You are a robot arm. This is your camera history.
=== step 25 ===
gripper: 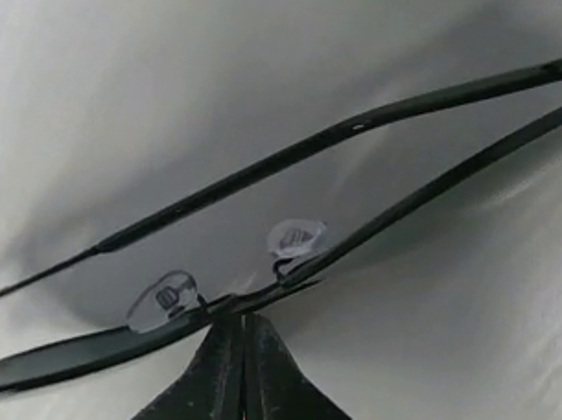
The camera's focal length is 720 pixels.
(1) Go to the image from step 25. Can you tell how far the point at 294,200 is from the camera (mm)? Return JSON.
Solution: {"estimate_mm": 151}
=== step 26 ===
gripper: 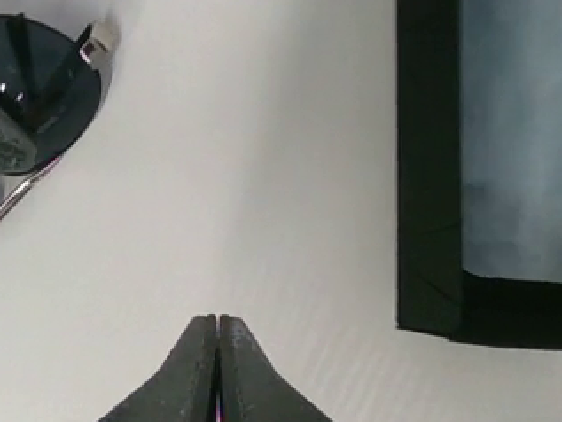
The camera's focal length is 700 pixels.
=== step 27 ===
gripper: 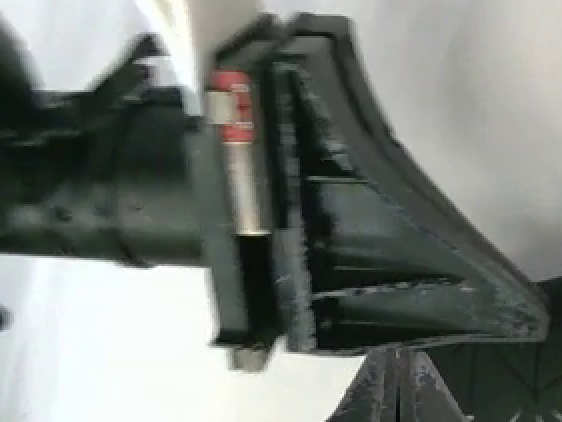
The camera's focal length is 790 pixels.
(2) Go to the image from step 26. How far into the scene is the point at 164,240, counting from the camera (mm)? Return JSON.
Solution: {"estimate_mm": 260}
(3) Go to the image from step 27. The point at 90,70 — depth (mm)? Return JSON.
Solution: {"estimate_mm": 543}
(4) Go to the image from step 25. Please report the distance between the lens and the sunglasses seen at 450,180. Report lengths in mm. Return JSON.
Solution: {"estimate_mm": 142}
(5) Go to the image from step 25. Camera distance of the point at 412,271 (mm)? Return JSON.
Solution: {"estimate_mm": 146}
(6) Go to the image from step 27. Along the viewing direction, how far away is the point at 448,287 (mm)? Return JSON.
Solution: {"estimate_mm": 254}
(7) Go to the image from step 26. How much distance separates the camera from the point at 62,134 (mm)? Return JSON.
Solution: {"estimate_mm": 264}
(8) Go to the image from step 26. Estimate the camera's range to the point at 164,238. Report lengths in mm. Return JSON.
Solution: {"estimate_mm": 260}
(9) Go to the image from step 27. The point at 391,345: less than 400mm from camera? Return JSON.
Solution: {"estimate": true}
